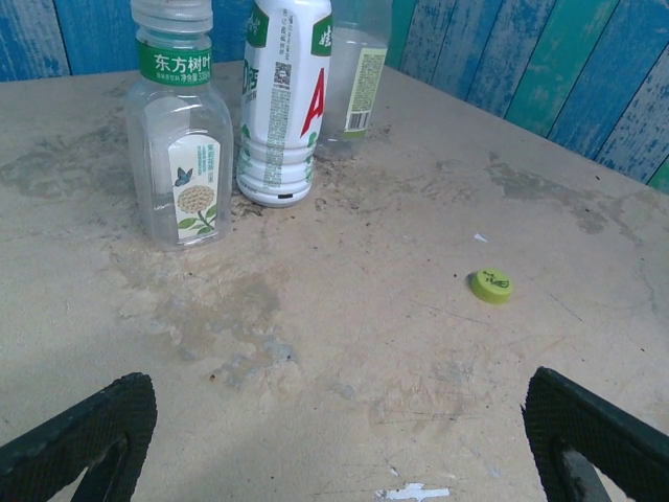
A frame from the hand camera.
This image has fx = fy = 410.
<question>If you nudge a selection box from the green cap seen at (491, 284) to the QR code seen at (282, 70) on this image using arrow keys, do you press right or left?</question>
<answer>Left.</answer>
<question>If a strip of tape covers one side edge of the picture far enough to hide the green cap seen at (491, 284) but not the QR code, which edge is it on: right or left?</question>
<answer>Right.</answer>
